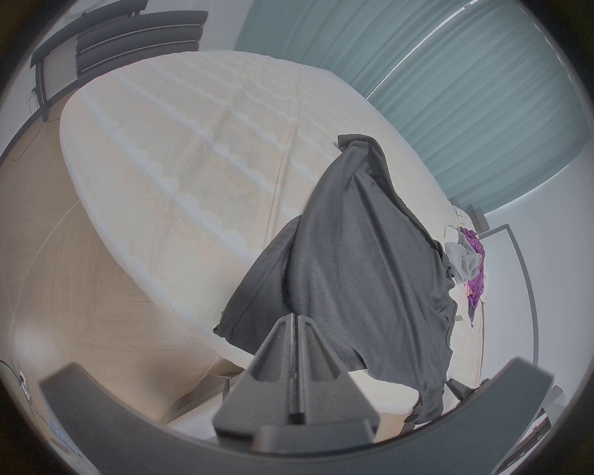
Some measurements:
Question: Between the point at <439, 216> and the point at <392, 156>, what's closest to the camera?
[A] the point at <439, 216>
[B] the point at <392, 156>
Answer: B

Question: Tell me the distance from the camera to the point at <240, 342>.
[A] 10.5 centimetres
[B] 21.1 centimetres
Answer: A

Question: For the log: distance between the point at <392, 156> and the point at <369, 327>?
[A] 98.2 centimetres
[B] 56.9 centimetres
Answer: B

